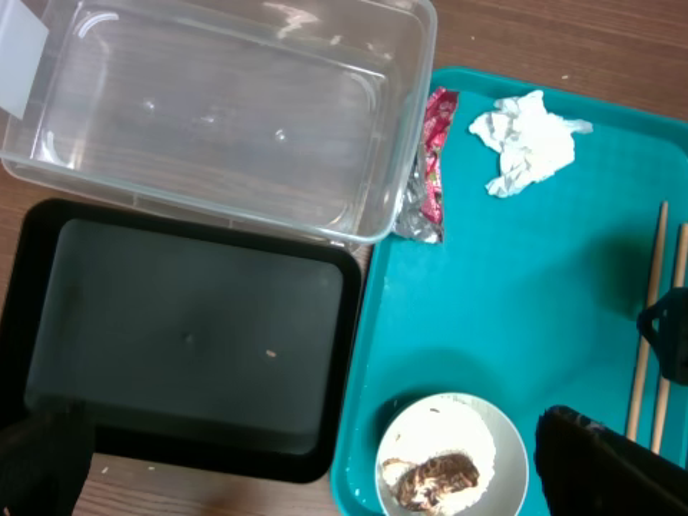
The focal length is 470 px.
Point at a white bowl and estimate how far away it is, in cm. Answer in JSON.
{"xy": [440, 407], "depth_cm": 39.3}
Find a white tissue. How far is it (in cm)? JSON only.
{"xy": [523, 131], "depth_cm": 40.2}
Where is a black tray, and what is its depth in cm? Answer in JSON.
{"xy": [179, 321], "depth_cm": 39.6}
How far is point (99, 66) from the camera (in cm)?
40.9
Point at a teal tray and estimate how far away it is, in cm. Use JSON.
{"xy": [502, 308], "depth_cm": 41.7}
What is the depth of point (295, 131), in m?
0.417
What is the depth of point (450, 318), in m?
0.413
